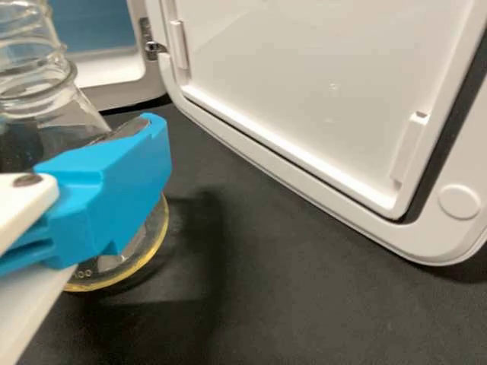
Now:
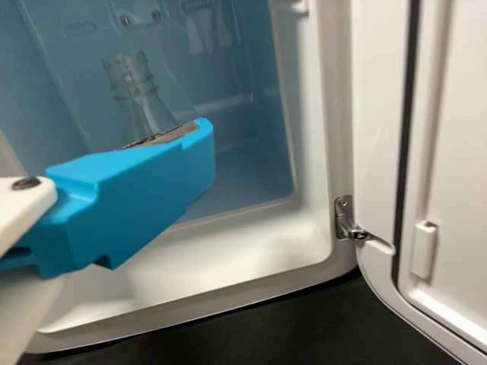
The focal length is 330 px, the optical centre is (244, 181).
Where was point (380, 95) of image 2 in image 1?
out of view
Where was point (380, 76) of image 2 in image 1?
out of view
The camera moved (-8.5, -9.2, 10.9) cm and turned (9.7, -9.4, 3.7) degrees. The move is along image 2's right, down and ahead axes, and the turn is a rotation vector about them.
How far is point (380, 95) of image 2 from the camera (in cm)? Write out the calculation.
In image 1: out of view, so can't triangulate
Depth ≈ 16.0 cm
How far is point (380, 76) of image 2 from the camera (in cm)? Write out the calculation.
In image 1: out of view, so can't triangulate
Depth ≈ 15.7 cm
